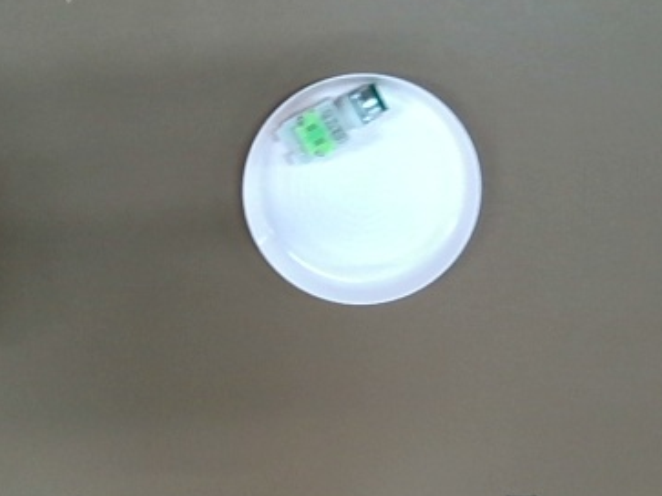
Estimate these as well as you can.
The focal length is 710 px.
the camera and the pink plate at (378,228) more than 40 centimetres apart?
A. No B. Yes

B. Yes

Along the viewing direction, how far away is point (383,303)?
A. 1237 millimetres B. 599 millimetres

B. 599 millimetres

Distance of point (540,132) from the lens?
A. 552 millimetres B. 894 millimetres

A. 552 millimetres

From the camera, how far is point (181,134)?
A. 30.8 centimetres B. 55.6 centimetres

B. 55.6 centimetres

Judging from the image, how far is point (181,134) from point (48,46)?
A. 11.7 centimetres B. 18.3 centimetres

A. 11.7 centimetres

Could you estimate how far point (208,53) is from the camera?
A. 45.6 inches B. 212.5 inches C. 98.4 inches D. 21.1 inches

D. 21.1 inches

